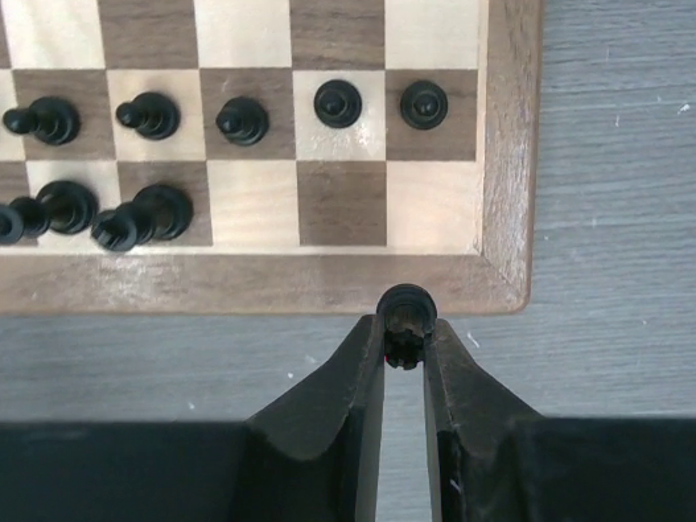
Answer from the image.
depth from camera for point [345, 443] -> Point [345, 443] sits about 2.8 inches away.
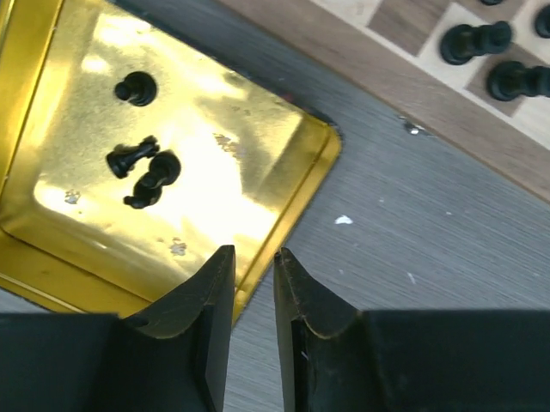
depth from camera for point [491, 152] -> Point [491, 152] sits about 8.2 inches away.
